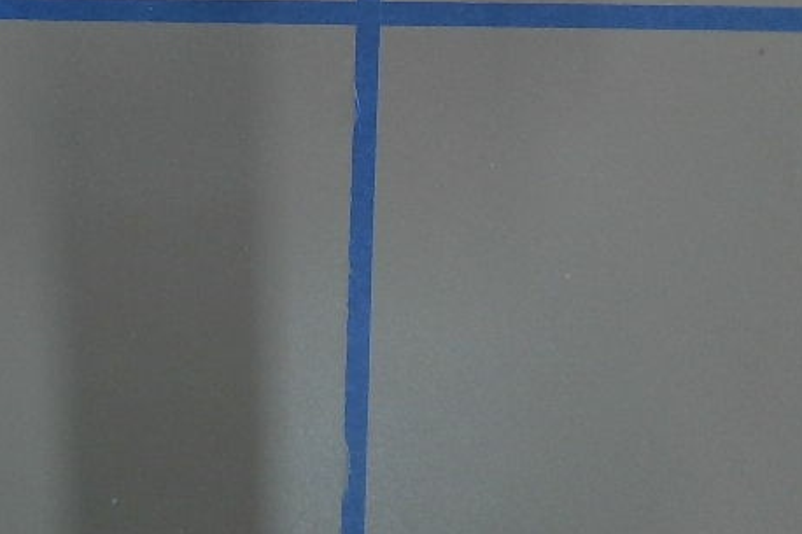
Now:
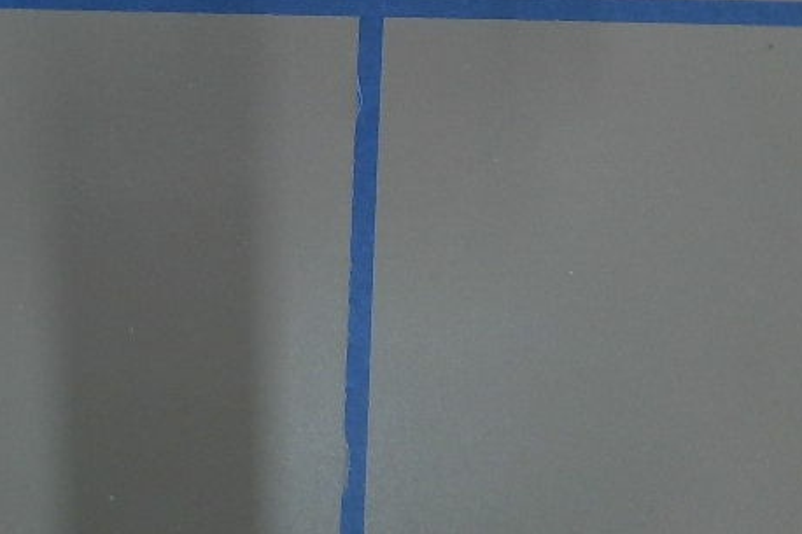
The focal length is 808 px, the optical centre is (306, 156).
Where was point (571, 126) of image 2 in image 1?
[566, 132]
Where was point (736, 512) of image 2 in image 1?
[732, 512]
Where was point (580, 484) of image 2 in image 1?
[578, 485]
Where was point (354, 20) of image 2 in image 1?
[352, 28]
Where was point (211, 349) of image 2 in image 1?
[212, 354]
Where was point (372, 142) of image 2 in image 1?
[369, 149]
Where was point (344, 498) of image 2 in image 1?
[344, 500]
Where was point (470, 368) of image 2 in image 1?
[468, 371]
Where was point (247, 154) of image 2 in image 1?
[247, 162]
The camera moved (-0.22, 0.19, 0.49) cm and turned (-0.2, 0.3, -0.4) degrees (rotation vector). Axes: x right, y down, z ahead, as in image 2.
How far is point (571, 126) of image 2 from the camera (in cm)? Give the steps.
In image 1: (566, 132)
Lens distortion: small
Corrected for the turn = (566, 132) rotated by (0.2, -0.3, 0.4) degrees = (562, 131)
Disparity in x = 562 - 571 = -9 px, too small to triangulate
Depth by eye ≈ 33.8 cm
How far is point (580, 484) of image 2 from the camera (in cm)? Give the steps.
In image 1: (578, 485)
Lens distortion: small
Corrected for the turn = (578, 485) rotated by (0.2, -0.3, 0.4) degrees = (571, 483)
Disparity in x = 571 - 580 = -9 px, too small to triangulate
Depth by eye ≈ 34.6 cm
